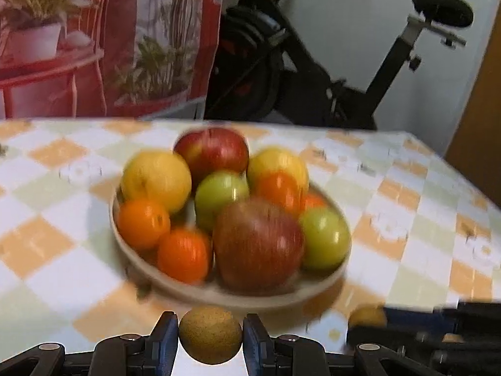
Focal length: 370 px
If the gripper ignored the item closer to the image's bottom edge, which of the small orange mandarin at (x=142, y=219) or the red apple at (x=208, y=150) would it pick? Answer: the red apple
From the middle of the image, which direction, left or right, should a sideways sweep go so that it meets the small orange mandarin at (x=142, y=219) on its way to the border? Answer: left
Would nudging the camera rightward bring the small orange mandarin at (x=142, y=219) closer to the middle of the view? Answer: no
